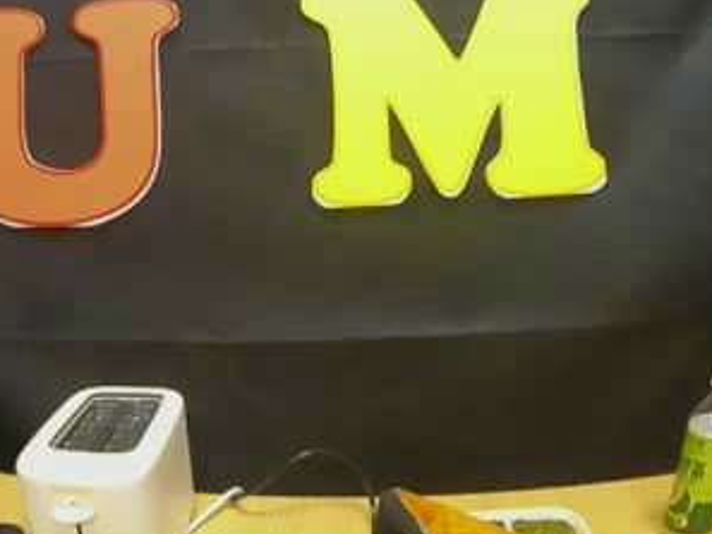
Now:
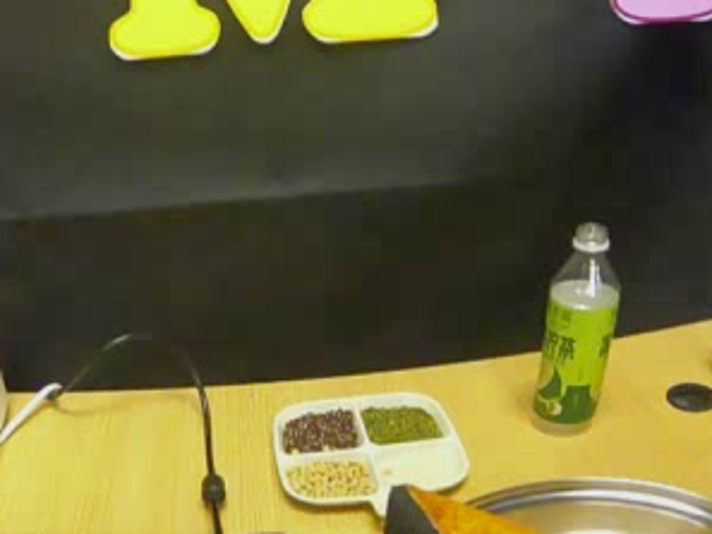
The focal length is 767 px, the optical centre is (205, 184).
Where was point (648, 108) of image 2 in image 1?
out of view
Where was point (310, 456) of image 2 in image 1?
out of view
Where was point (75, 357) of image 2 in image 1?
[263, 467]
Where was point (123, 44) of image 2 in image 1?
[324, 193]
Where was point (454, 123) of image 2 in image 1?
[614, 270]
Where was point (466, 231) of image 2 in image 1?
[619, 369]
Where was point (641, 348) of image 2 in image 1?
out of view
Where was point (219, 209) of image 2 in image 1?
[402, 341]
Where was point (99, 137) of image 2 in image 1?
[296, 274]
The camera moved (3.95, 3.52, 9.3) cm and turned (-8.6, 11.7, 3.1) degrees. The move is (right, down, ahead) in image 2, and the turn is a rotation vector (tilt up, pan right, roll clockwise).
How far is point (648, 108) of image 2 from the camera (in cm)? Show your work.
In image 1: out of view, so can't triangulate
Depth ≈ 78.6 cm
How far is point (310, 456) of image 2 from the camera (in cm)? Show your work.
In image 1: out of view, so can't triangulate
Depth ≈ 56.4 cm
